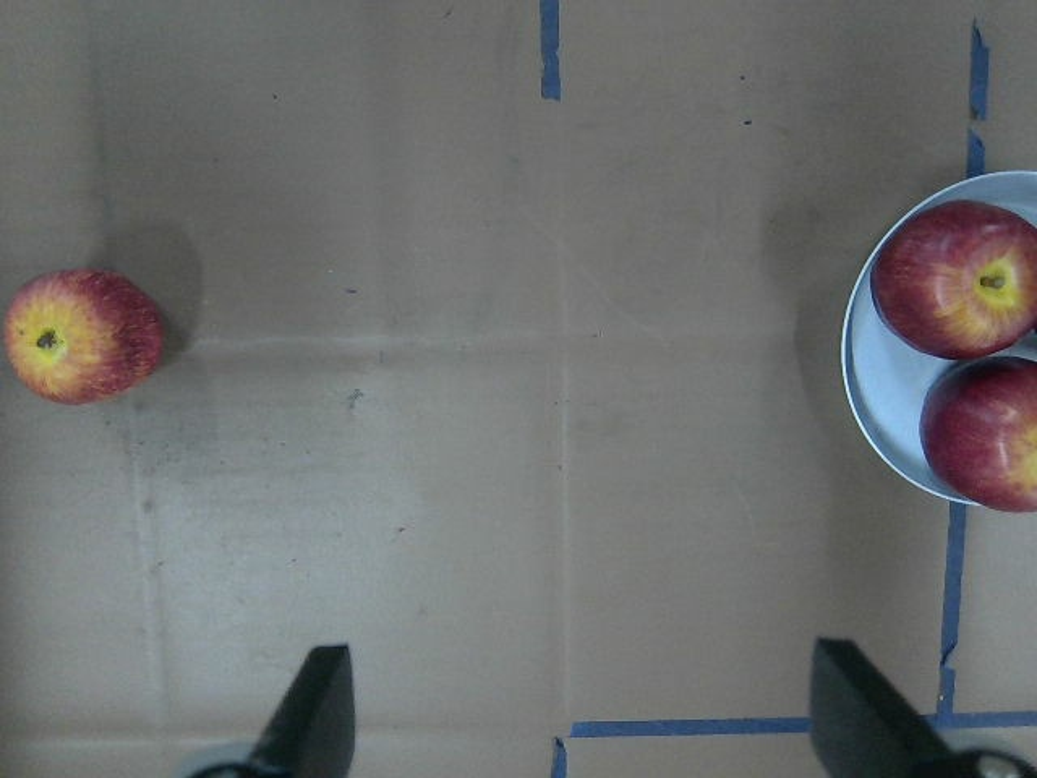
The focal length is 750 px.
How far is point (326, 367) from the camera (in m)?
0.430
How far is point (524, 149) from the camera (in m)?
0.412
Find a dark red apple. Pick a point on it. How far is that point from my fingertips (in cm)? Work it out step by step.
Where the fingertips would meet: pixel (577, 662), depth ≈ 16.0 cm
Dark red apple: pixel (956, 274), depth ≈ 35.1 cm
Ahead = object depth − fingertip depth = 35.1 − 16.0 = 19.1 cm
Right of the fingertips ≈ 19.2 cm
Down from the fingertips ≈ -11.2 cm
Straight-line distance = √(ahead² + right² + down²) = √(19.1² + 19.2² + (-11.2)²) = 29.3 cm
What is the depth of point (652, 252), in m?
0.419
